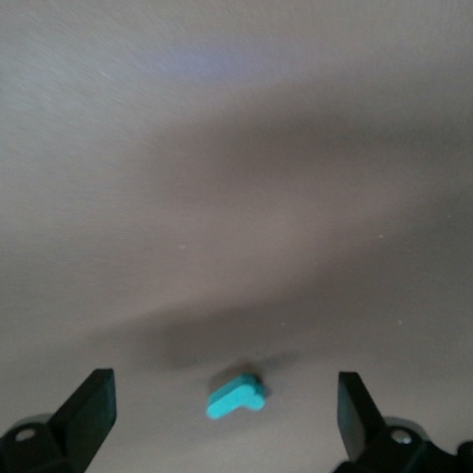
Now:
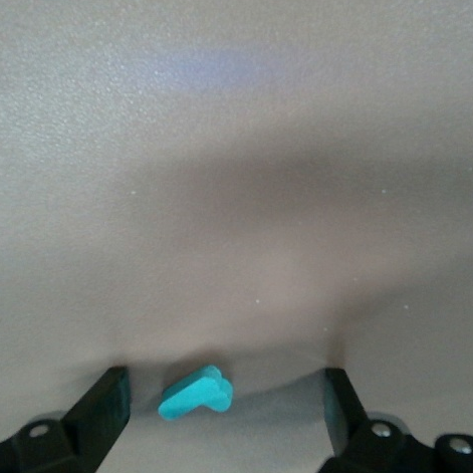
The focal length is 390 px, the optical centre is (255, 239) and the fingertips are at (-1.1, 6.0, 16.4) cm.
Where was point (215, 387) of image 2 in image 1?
[252, 391]
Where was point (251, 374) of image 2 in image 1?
[280, 378]
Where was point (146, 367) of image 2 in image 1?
[191, 376]
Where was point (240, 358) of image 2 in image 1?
[269, 364]
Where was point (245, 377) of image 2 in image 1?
[275, 380]
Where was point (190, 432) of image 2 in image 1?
[232, 429]
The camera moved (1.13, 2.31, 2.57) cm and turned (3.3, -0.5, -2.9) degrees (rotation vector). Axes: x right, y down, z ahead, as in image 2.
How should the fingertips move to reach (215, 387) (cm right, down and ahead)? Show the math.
Same point in image 1: (252, 391)
Lens distortion: small
Without the rotation = (252, 391) rotated by (-3.3, 0.5, 2.9) degrees = (247, 417)
Disparity in x = 247 - 215 = 32 px
Pixels from centre = 247 - 255 = -8 px
Depth = (focal length * move right - pixels from centre * move ahead) / disparity = (390 * 1.13 - (-8) * 2.57) / 32 = (440.7 - (-20.56)) / 32 = 461.26 / 32 = 14.4 cm
Right of the camera = (x - centre x) * depth / focal length = (215 - 255) * 14.4 / 390 = -1.5 cm
Down from the camera = (y - centre y) * depth / focal length = (387 - 239) * 14.4 / 390 = 5.5 cm
From the fingertips = (right, down, depth) - fingertips = (-1.5, 5.5, 14.4) - (-1.1, 6.0, 16.4) = (-0.4, -0.5, -2.0) cm
Between the fingers? yes
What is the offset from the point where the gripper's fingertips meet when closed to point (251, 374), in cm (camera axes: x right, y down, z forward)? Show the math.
Same point in image 1: (280, 378)
Lens distortion: small
Without the rotation = (280, 378) rotated by (-3.3, 0.5, 2.9) degrees = (276, 405)
Disparity in y = 405 - 374 = 31 px
Pixels from centre = 405 - 239 = 166 px
Depth = (focal length * move down - pixels from centre * move ahead) / disparity = (390 * 2.31 - 166 * 2.57) / 31 = (900.9 - 426.62) / 31 = 474.28 / 31 = 15.3 cm
Right of the camera = (x - centre x) * depth / focal length = (251 - 255) * 15.3 / 390 = -0.2 cm
Down from the camera = (y - centre y) * depth / focal length = (374 - 239) * 15.3 / 390 = 5.3 cm
From the fingertips = (right, down, depth) - fingertips = (-0.2, 5.3, 15.3) - (-1.1, 6.0, 16.4) = (0.9, -0.7, -1.1) cm
Between the fingers? yes
